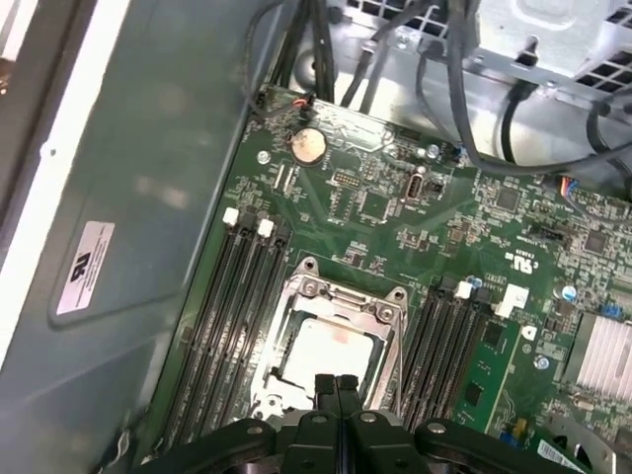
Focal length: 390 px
Prompt: How far is the round coin-cell battery at column 308, row 145 from me, looking through this camera? Roughly is fine. Answer in a sentence.
Response: By my estimate, the round coin-cell battery at column 308, row 145 is 0.23 metres from the camera.

Prompt: Please tell me the depth of the cpu cover at column 341, row 297 as seen from the camera. Roughly is fine. Answer in a sentence.
Response: Relative to the camera, the cpu cover at column 341, row 297 sits at a depth of 0.23 metres.

Prompt: please estimate depth for the green motherboard at column 395, row 211
Roughly is fine. Answer in a sentence.
Response: Along the camera's viewing axis, the green motherboard at column 395, row 211 is 0.23 metres out.

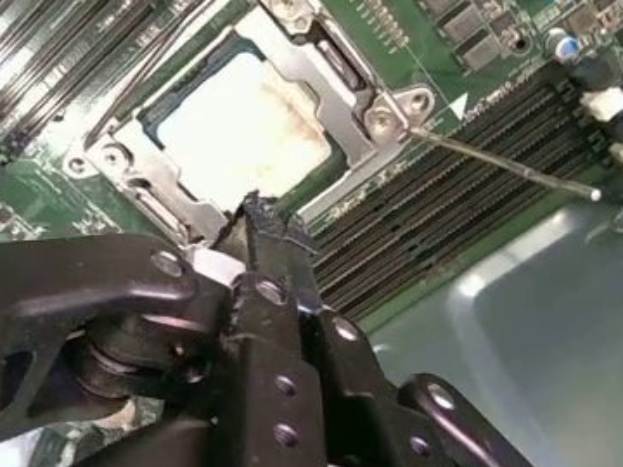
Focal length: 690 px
Prompt: How far is the thin metal locking lever at column 513, row 165 from me, looking through this camera? Roughly is fine. Answer in a sentence.
Response: By my estimate, the thin metal locking lever at column 513, row 165 is 0.23 metres from the camera.

Prompt: Please tell me the depth of the spot at pixel column 153, row 460 as seen from the camera. Roughly is fine. Answer in a sentence.
Response: Relative to the camera, the spot at pixel column 153, row 460 sits at a depth of 0.07 metres.

Prompt: please estimate depth for the spot at pixel column 395, row 412
Roughly is fine. Answer in a sentence.
Response: Along the camera's viewing axis, the spot at pixel column 395, row 412 is 0.10 metres out.

